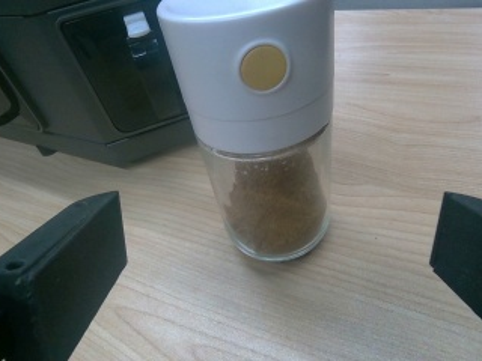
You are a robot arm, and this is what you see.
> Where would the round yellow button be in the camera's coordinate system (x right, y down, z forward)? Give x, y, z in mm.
(5, -33, 96)
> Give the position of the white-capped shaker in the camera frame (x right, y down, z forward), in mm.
(7, -17, 110)
